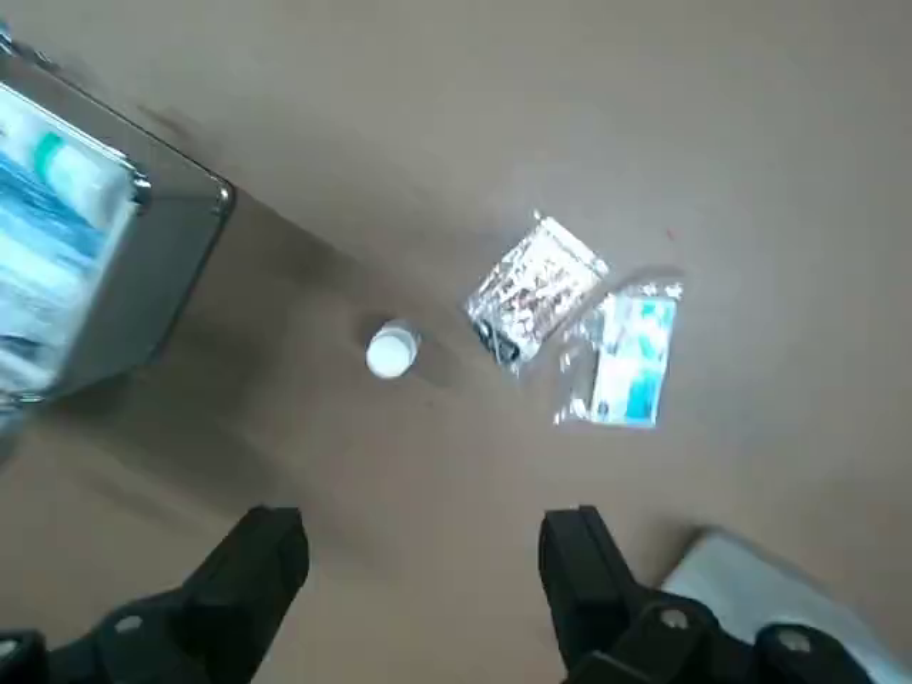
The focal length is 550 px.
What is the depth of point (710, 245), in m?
0.43
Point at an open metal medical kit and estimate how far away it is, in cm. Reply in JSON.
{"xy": [71, 242], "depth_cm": 32.8}
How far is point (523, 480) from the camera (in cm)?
48.0
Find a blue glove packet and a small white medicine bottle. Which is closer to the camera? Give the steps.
Blue glove packet: at (624, 359), depth ≈ 45.5 cm
Small white medicine bottle: at (392, 351), depth ≈ 40.3 cm
Depths: 40.3 < 45.5
Closer: small white medicine bottle
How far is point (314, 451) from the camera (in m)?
0.48
